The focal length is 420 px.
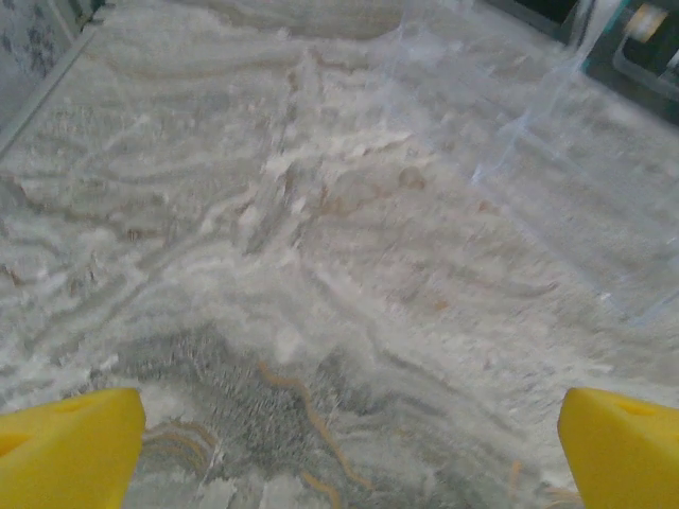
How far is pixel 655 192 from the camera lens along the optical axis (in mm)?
213

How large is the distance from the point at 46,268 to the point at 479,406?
0.667 feet

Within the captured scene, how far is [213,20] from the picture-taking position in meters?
0.328

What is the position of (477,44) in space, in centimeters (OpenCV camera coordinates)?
(9.6, -15.2, 29.7)

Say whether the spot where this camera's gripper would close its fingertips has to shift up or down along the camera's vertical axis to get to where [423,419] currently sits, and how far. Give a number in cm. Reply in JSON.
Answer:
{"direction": "down", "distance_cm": 2.6}

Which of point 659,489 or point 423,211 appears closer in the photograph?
point 659,489

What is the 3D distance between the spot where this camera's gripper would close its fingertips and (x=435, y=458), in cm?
7.2

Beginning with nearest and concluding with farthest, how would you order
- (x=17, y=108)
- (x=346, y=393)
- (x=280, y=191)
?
(x=346, y=393) < (x=280, y=191) < (x=17, y=108)

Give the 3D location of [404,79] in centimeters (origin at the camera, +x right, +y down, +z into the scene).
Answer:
(4.0, -11.7, 27.5)

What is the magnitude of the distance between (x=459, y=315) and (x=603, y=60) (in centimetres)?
13.9

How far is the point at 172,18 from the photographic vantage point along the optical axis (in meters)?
0.332

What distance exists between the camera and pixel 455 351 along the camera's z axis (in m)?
0.168

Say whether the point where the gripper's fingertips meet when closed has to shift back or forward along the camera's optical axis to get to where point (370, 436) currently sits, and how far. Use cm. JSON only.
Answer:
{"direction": "forward", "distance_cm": 5.8}

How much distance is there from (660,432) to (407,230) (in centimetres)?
14.3

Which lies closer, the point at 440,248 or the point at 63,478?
the point at 63,478

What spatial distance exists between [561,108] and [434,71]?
0.276ft

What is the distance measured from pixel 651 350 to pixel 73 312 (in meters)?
0.245

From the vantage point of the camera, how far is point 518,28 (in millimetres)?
250

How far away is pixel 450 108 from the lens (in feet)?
0.840

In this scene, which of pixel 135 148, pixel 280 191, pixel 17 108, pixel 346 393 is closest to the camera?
pixel 346 393

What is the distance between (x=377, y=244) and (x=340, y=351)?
56mm

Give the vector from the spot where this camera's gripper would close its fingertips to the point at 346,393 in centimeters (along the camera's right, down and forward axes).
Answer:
(-0.1, 1.8, 6.7)

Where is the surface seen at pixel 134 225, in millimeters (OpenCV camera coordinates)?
(-107, -15, 210)

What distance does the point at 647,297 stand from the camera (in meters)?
0.179

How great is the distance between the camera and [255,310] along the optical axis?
0.594 feet

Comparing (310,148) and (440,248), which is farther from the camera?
(310,148)

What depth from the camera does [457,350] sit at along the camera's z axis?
0.168m
